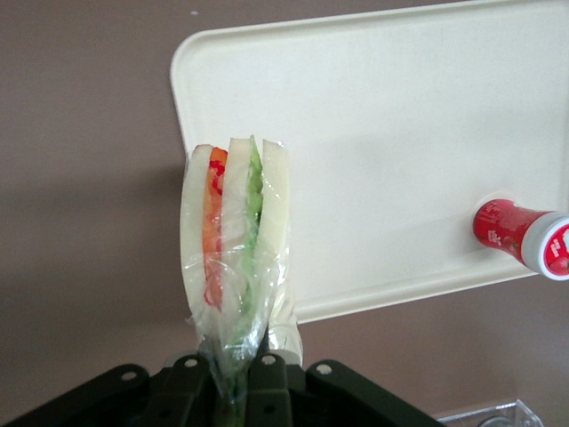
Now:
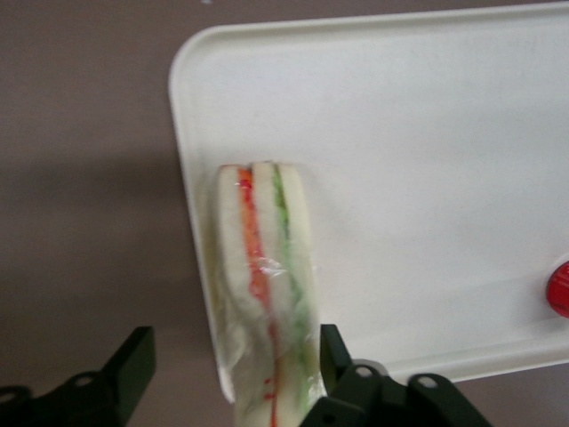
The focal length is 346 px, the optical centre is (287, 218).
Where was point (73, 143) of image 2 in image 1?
[100, 122]
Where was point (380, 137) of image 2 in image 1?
[330, 109]
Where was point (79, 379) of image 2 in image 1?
on the gripper
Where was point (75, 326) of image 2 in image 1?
[105, 266]
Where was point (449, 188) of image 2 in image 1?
[387, 146]
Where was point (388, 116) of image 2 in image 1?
[335, 92]
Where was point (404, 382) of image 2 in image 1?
[366, 305]
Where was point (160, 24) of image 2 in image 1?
[161, 31]
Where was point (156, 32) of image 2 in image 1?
[159, 37]
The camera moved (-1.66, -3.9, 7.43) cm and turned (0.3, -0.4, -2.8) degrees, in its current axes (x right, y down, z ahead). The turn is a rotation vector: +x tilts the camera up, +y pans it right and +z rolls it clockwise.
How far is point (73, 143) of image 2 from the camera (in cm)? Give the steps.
In image 1: (100, 122)
Lens distortion: small
Corrected for the turn = (100, 122) rotated by (-0.3, 0.4, 2.8) degrees = (108, 115)
Shift in x = 108 - 73 = 35 px
Pixels from centre = 108 - 287 = -179 px
Depth = (focal length * move right - pixels from centre * move ahead) / shift = (346 * (-1.66) - (-179) * 7.43) / 35 = (-574.36 - (-1329.97)) / 35 = 755.61 / 35 = 21.6 cm
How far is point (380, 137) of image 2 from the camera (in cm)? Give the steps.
In image 1: (330, 109)
Lens distortion: small
Corrected for the turn = (330, 109) rotated by (-0.3, 0.4, 2.8) degrees = (338, 113)
Shift in x = 338 - 380 = -42 px
Pixels from centre = 338 - 287 = 51 px
Depth = (focal length * move right - pixels from centre * move ahead) / shift = (346 * (-1.66) - 51 * 7.43) / (-42) = (-574.36 - 378.93) / (-42) = -953.29 / (-42) = 22.7 cm
